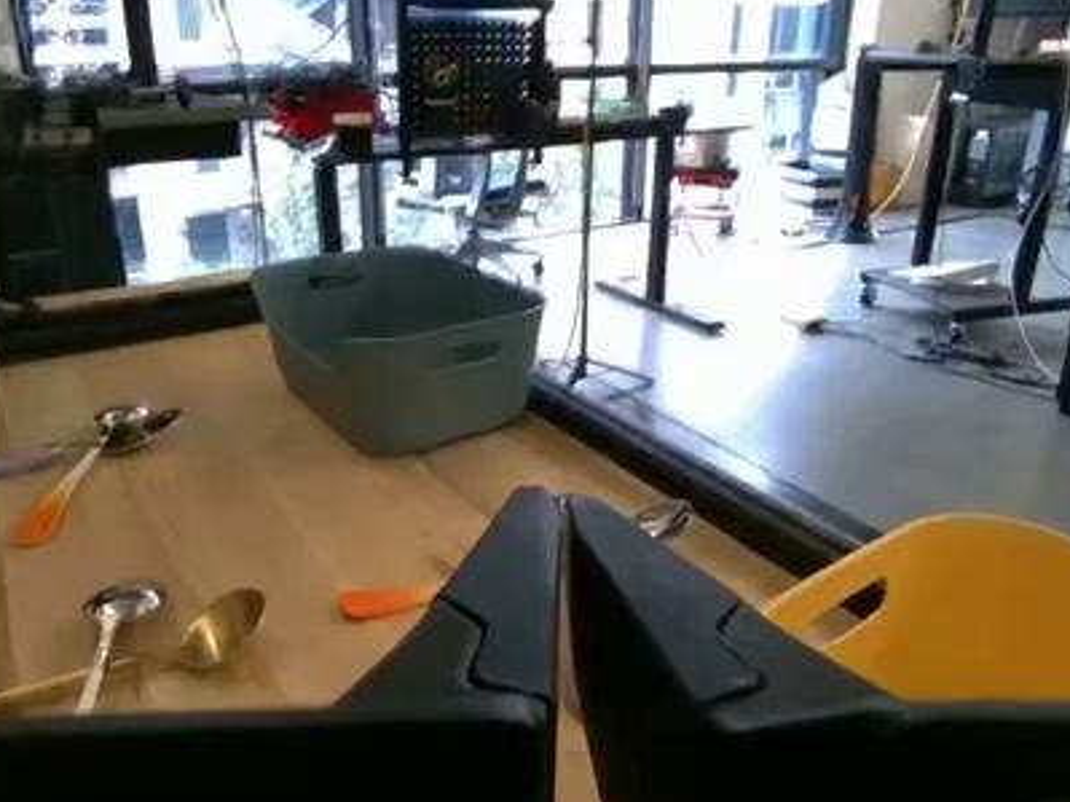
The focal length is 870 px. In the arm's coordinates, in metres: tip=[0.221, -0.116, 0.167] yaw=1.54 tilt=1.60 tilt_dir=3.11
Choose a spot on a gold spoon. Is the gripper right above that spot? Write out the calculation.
Gold spoon: pixel (221, 628)
Spot straight below the gripper: below the picture
Gap right in the picture ≈ -0.124 m
Gap up in the picture ≈ 0.206 m
Picture right, in the arm's axes = (cos(yaw), sin(yaw)) = (cos(1.54), sin(1.54)) = (0.031, 1.000)
Picture up, in the arm's axes = (-sin(yaw), cos(yaw)) = (-1.000, 0.031)
Move = gap right × picture right + gap up × picture up = -0.124 × (0.031, 1.000) + 0.206 × (-1.000, 0.031) = (-0.210, -0.118) m
New position = tip + move = (0.221, -0.116) + (-0.210, -0.118) = (0.011, -0.234) m
Length of the move = √((-0.210)² + (-0.118)²) = 0.241 m
Lined up (within 0.02 m)? 0.241 ≥ 0.02, so no
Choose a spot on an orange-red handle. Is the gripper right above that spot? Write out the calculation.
Orange-red handle: pixel (41, 524)
Spot straight below the gripper: below the picture
Gap right in the picture ≈ -0.248 m
Gap up in the picture ≈ 0.303 m
Picture right, in the arm's axes = (cos(yaw), sin(yaw)) = (cos(1.54), sin(1.54)) = (0.031, 1.000)
Picture up, in the arm's axes = (-sin(yaw), cos(yaw)) = (-1.000, 0.031)
Move = gap right × picture right + gap up × picture up = -0.248 × (0.031, 1.000) + 0.303 × (-1.000, 0.031) = (-0.311, -0.239) m
New position = tip + move = (0.221, -0.116) + (-0.311, -0.239) = (-0.090, -0.355) m
Length of the move = √((-0.311)² + (-0.239)²) = 0.392 m
Lined up (within 0.02 m)? 0.392 ≥ 0.02, so no
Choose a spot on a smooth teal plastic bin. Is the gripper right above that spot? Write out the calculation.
Smooth teal plastic bin: pixel (382, 387)
Spot straight below the gripper: below the picture
Gap right in the picture ≈ -0.078 m
Gap up in the picture ≈ 0.375 m
Picture right, in the arm's axes = (cos(yaw), sin(yaw)) = (cos(1.54), sin(1.54)) = (0.031, 1.000)
Picture up, in the arm's axes = (-sin(yaw), cos(yaw)) = (-1.000, 0.031)
Move = gap right × picture right + gap up × picture up = -0.078 × (0.031, 1.000) + 0.375 × (-1.000, 0.031) = (-0.377, -0.066) m
New position = tip + move = (0.221, -0.116) + (-0.377, -0.066) = (-0.156, -0.182) m
Length of the move = √((-0.377)² + (-0.066)²) = 0.383 m
Lined up (within 0.02 m)? 0.383 ≥ 0.02, so no
